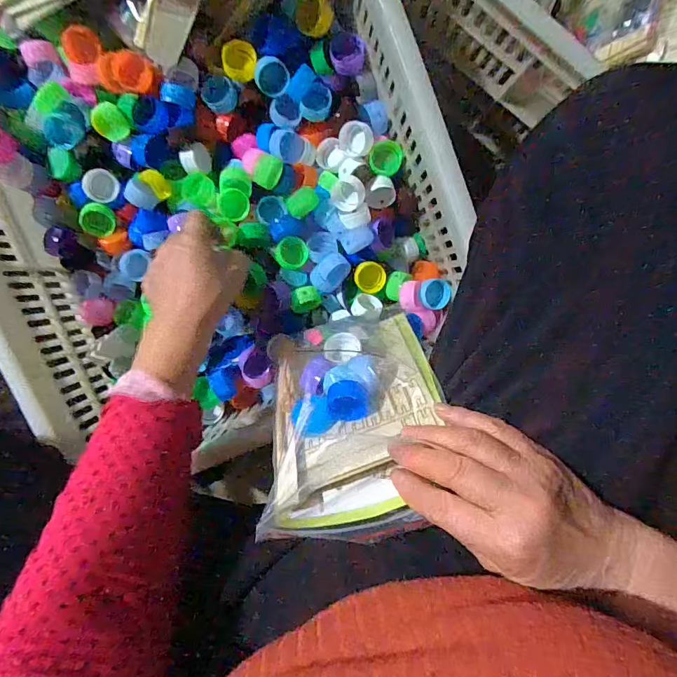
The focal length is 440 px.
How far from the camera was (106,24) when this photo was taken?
39.1cm

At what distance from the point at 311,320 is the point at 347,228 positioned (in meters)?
0.106

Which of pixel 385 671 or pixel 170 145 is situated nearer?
pixel 385 671

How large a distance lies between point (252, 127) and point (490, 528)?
43.1 cm

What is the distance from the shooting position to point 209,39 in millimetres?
403

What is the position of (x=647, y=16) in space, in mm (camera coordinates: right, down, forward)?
(270, -281, 380)

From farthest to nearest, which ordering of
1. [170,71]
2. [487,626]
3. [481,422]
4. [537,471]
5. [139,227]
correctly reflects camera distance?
[139,227] > [170,71] > [481,422] > [537,471] > [487,626]

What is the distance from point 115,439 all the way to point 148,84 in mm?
338

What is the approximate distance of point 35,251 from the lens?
44.7cm

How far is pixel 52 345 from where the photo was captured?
426 mm

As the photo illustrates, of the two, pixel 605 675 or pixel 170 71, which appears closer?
pixel 605 675

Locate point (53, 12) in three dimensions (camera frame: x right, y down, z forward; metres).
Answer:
(-0.256, -0.292, 0.391)

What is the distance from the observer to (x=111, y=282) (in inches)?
18.59

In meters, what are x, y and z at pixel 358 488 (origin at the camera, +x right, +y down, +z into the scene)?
(0.014, 0.105, 0.306)

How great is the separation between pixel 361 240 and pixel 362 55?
17.1 centimetres

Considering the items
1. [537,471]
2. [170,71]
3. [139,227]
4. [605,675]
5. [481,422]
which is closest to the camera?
[605,675]

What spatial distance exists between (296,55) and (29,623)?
47.4cm

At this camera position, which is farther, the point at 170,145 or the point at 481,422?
the point at 170,145

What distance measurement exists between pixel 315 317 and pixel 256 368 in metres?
0.085

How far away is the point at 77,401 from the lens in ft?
1.402

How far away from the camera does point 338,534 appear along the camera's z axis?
28.1cm

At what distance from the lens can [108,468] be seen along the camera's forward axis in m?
0.283

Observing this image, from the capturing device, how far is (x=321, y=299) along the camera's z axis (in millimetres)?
473
